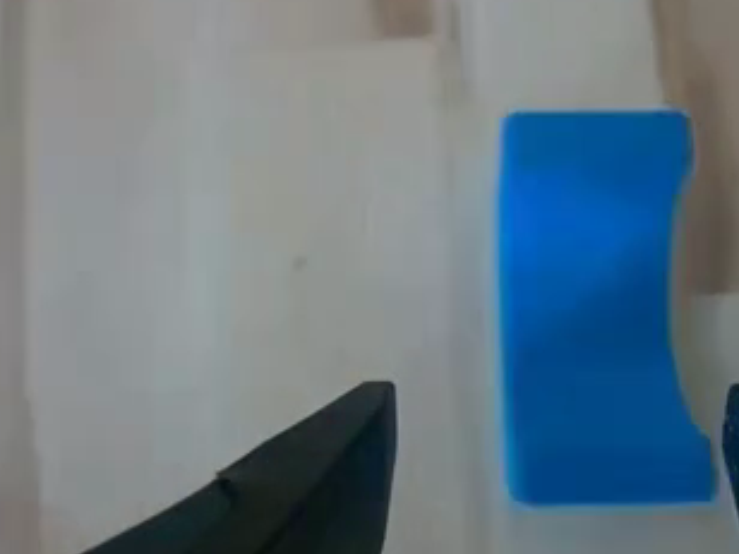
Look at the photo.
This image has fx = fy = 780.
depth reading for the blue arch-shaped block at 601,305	12.5 cm.
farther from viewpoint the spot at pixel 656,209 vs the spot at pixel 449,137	The spot at pixel 449,137.
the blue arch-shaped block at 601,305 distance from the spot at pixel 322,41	7.7 cm.
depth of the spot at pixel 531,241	12.6 cm.
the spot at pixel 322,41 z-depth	15.8 cm.
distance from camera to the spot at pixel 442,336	14.3 cm.
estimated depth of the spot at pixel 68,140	16.2 cm.
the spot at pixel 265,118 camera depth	15.7 cm.
